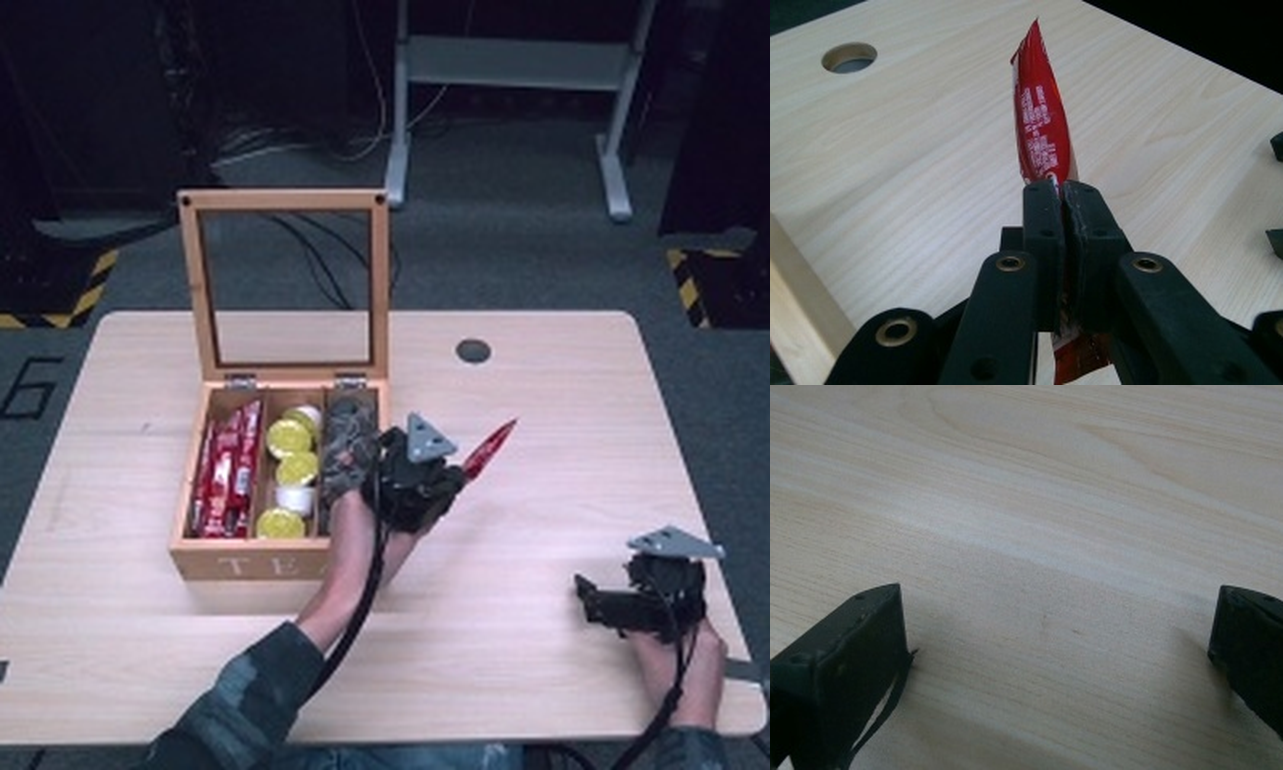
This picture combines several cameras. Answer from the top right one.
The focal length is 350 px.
The z-distance from the camera to the red sachet at pixel (1041, 127) is 13.2 cm.
Looking at point (1189, 343) and point (1081, 53), what sits nearer the lens is point (1189, 343).
From where the picture was taken, point (1091, 59) is about 33.6 cm away.
The distance between the lens and point (899, 21) is 36.7 cm.
Depth-wise, of point (958, 108) and point (1041, 103), the nearer is point (1041, 103).
